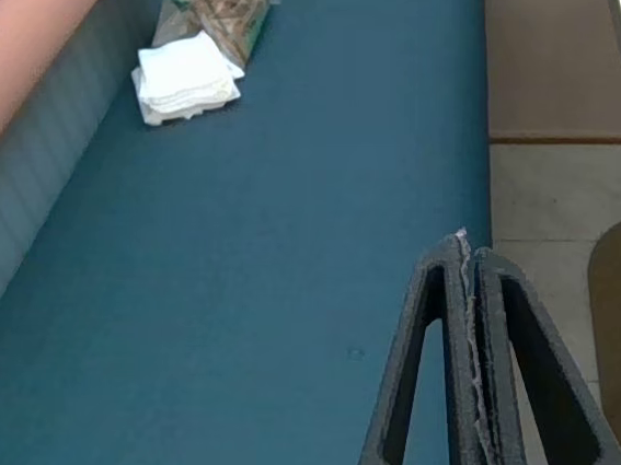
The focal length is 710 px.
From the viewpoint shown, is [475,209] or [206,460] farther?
[475,209]

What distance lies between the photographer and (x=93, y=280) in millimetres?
785

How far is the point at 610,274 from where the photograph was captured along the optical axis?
4.132ft

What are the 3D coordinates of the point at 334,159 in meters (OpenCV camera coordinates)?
(0.032, -0.088, 0.876)

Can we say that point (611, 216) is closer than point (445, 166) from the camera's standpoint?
No

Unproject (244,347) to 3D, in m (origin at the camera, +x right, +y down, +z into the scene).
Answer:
(-0.061, 0.111, 0.686)

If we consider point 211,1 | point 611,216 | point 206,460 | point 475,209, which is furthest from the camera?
point 611,216

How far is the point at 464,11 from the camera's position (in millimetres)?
1112

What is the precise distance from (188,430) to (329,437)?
0.125 m

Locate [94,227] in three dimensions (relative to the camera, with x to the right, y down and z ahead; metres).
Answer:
(-0.243, -0.004, 0.852)

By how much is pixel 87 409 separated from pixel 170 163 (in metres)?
0.356

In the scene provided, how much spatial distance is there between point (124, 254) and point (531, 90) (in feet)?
3.389

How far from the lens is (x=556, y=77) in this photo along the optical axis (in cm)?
148.3

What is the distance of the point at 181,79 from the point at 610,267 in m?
0.823

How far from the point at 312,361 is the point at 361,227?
0.183 metres

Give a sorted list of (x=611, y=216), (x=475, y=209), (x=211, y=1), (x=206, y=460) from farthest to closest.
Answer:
(x=611, y=216) > (x=211, y=1) > (x=475, y=209) > (x=206, y=460)

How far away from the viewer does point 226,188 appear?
867 mm

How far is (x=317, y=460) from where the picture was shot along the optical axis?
58.5cm

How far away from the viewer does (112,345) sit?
716 millimetres

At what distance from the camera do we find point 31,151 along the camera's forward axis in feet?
2.840

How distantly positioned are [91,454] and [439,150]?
51.0 cm

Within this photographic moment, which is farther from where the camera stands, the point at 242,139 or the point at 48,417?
the point at 242,139

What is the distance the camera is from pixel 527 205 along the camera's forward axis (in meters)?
1.452
